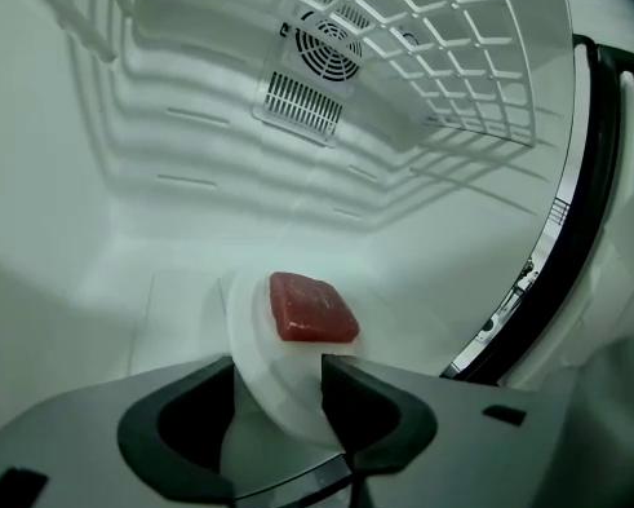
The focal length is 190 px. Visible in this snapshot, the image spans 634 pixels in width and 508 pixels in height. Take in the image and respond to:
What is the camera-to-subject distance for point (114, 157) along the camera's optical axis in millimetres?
98

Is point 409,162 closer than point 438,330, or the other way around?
point 438,330

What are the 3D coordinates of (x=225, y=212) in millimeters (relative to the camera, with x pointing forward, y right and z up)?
(184, -93, 43)

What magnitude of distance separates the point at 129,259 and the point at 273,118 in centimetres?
18.8

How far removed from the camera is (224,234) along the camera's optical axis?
19.3 cm

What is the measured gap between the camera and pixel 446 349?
19.8 cm

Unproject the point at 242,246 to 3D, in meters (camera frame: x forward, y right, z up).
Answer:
(0.210, -0.084, 0.009)

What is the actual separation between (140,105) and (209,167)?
0.082 meters

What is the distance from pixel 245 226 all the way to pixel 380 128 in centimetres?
21.8

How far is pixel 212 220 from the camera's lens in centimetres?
17.9

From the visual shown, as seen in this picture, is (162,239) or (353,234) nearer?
(162,239)

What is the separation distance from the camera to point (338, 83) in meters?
0.177

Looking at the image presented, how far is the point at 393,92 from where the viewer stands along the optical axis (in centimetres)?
20.9

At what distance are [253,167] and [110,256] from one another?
0.159m

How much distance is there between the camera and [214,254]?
0.182 m

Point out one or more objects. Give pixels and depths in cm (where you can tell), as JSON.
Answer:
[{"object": "white plate", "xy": [257, 330]}, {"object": "fan grille", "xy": [310, 76], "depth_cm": 16.0}]

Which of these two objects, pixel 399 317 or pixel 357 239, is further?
pixel 357 239

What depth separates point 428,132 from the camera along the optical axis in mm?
245
